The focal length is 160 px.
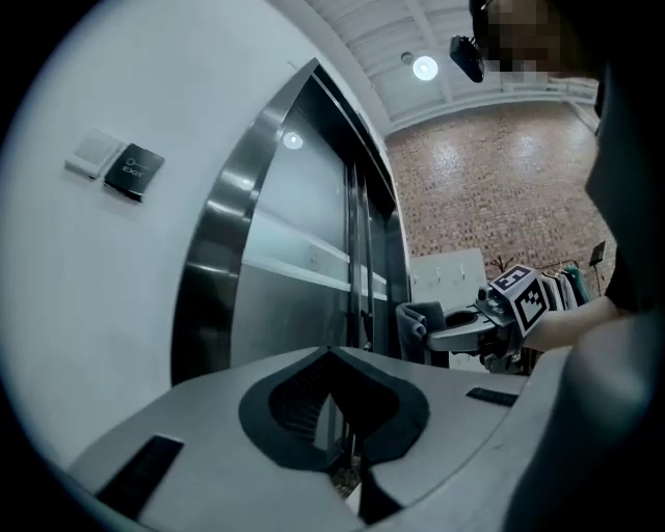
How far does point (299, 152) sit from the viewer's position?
81.2cm

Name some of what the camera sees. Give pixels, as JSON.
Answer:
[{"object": "lit ceiling lamp", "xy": [424, 68]}]

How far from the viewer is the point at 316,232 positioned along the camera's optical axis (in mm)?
833

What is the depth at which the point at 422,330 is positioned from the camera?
0.176m

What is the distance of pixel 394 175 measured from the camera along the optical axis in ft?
8.634

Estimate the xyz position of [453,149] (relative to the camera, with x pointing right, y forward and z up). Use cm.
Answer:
(218.5, 204.7, 200.5)

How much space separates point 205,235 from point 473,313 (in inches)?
17.66

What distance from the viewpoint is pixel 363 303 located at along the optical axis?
39.76 inches

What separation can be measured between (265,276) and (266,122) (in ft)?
1.658

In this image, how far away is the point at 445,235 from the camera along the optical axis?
1801 mm

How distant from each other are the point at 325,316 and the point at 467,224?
2.142 m

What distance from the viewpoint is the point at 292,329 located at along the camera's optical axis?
0.596 meters

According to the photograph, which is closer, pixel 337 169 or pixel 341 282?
pixel 341 282

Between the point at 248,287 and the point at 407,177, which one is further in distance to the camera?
the point at 407,177

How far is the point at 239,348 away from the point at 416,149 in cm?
379.8

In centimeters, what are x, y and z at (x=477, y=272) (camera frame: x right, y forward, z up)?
(160.2, 136.5, -13.8)

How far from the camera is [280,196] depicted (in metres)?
0.655
